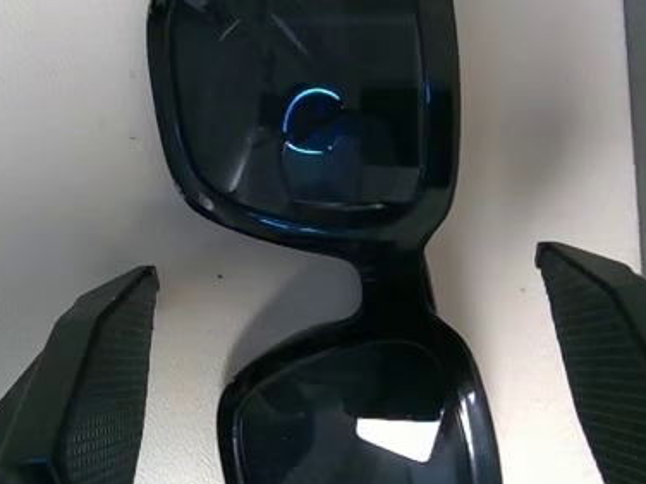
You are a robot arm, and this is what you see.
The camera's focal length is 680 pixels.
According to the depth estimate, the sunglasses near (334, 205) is 4.9 inches from the camera.
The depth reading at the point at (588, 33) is 5.6 inches.
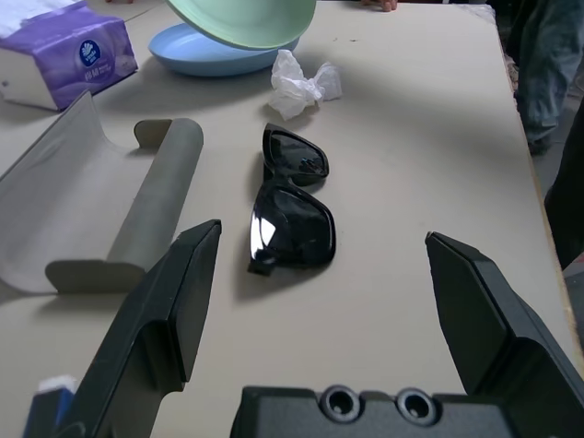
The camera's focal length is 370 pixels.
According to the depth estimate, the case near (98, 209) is 10.2 inches from the camera.
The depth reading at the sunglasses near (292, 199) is 9.3 inches.
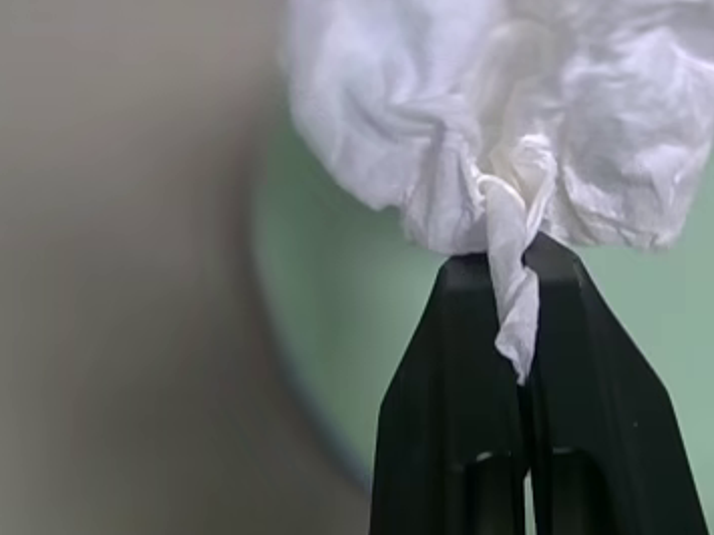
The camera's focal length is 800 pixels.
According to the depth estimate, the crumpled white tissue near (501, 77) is 4.6 inches from the camera.
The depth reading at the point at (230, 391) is 7.6 inches.
